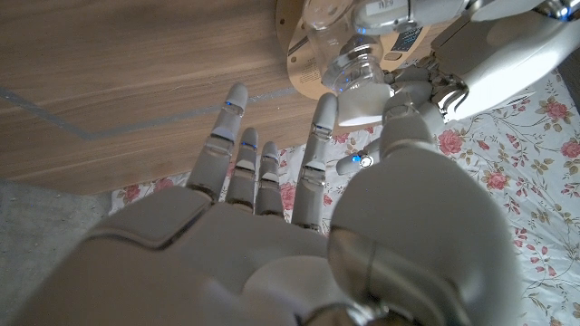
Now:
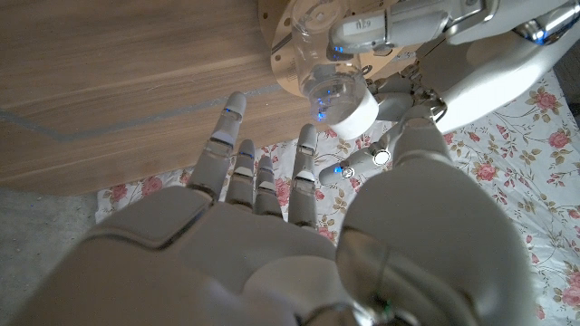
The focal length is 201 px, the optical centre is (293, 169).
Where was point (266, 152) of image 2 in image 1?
[275, 156]
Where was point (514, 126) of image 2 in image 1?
[524, 135]
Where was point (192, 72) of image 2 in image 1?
[211, 75]
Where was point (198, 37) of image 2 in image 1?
[219, 41]
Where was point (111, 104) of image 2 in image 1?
[134, 104]
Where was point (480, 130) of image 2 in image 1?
[490, 139]
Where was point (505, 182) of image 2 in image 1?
[517, 191]
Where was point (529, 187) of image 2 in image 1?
[543, 197]
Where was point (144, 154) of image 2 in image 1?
[159, 155]
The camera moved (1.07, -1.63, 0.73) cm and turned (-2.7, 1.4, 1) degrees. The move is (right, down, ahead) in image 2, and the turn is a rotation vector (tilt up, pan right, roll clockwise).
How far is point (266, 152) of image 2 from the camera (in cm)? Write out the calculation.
Same point in image 1: (275, 156)
Lens distortion: small
Without the rotation = (275, 156) rotated by (2.7, -1.4, -1) degrees = (270, 147)
Parallax in y = 147 − 152 = -5 px, too small to triangulate
Depth ≈ 63.6 cm
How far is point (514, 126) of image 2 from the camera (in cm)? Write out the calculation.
Same point in image 1: (524, 135)
Lens distortion: small
Without the rotation = (524, 135) rotated by (2.7, -1.4, -1) degrees = (514, 122)
Parallax in y = 122 − 126 = -4 px, too small to triangulate
Depth ≈ 70.8 cm
